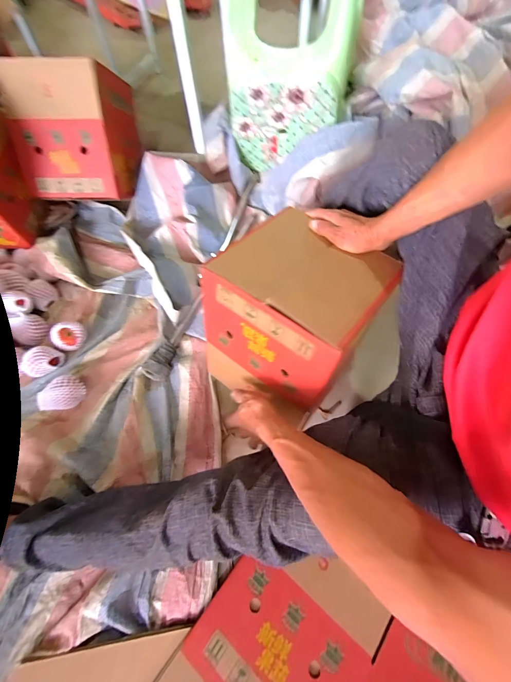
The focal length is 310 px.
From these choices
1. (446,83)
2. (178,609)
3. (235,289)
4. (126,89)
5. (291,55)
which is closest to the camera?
(235,289)

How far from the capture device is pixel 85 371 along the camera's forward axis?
2.439ft

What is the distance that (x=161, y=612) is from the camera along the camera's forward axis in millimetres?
511

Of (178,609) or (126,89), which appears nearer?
(178,609)

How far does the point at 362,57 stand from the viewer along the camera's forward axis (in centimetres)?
98.3

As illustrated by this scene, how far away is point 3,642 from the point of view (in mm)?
483

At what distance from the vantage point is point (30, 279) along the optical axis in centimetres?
81.6

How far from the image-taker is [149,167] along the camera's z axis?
88.1 cm

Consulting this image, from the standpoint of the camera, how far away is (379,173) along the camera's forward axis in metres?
0.50

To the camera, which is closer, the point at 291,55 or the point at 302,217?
the point at 302,217

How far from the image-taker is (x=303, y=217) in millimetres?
568

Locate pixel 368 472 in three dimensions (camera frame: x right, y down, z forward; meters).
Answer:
(0.111, 0.130, 0.303)

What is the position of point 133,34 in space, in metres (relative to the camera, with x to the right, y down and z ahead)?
(-0.696, -1.754, 1.762)

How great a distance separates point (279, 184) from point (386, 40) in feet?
1.87

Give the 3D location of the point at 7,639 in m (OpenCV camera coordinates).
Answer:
(-0.392, 0.473, 0.487)

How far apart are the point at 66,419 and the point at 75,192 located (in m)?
0.61

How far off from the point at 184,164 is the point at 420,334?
0.80 m

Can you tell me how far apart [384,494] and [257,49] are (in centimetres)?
95.3

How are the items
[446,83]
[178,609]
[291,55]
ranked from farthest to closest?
[291,55] > [446,83] > [178,609]

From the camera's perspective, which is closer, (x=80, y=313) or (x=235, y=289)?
(x=235, y=289)

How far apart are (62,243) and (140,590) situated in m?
0.85

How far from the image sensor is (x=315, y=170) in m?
0.75

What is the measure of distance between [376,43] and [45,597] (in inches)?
62.45
